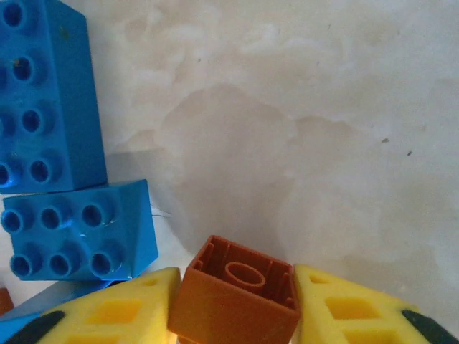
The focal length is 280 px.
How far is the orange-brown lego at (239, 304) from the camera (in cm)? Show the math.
Physical span ≈ 3.2 cm
Edge pixels: (182, 283), (295, 326)
Span in pixels = √((295 − 182)² + (326 − 283)²) = 121 px
Depth = focal length × physical span ÷ span in pixels = 280 × 3.2 ÷ 121 = 7.4 cm
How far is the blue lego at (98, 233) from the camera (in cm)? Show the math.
Physical span ≈ 5.0 cm
Edge pixels: (13, 245), (153, 227)
Span in pixels = √((153 − 13)² + (245 − 227)²) = 141 px
Depth = focal length × physical span ÷ span in pixels = 280 × 5.0 ÷ 141 = 9.9 cm
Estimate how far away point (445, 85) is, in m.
0.084
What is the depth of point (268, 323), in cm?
7.4
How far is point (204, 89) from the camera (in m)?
0.099
